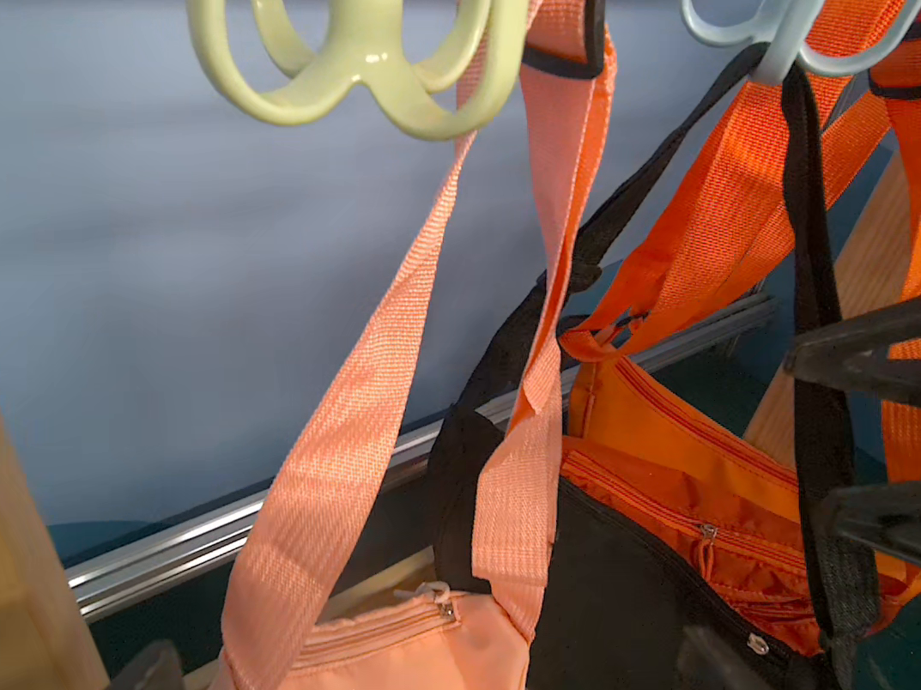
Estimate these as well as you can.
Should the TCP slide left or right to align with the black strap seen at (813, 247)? My answer: right.
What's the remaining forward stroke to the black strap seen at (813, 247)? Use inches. 6.1 in or so.
